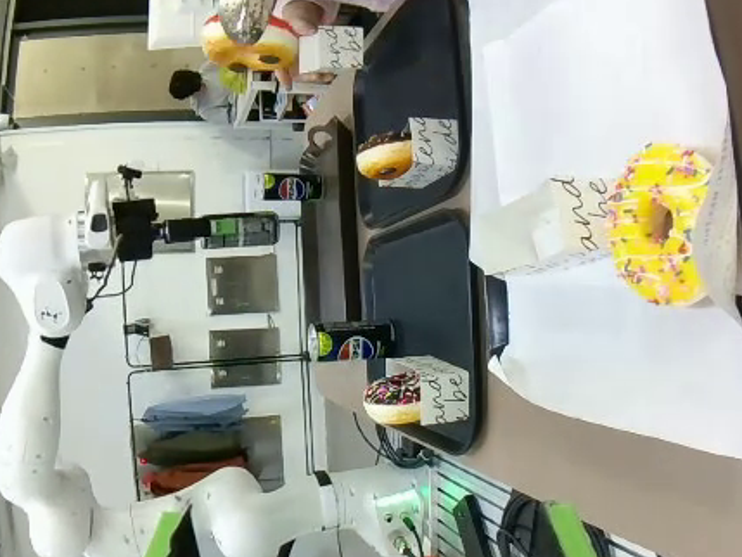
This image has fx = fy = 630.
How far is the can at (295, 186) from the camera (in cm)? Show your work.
Real size ≈ 11.0 cm
Endpoints: (263, 186), (322, 186)
Size in the image = 322 - 263 = 59 px
Distance = focal length × real size / size in the image = 630 × 11.0 / 59 = 117.5 cm
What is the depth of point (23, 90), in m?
3.924
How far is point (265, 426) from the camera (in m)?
4.419
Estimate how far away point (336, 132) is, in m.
1.021
